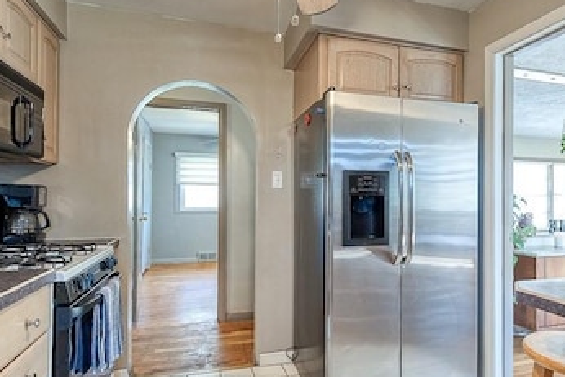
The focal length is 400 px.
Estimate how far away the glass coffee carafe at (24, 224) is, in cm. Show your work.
Edges: (4, 224), (51, 224)
Physical size ≈ 25.3 cm
Size in pixels = 51 - 4 = 47 px
Distance from the camera = focal length * physical size / size in pixels = 400 * 25.3 / 47 = 215.3 cm
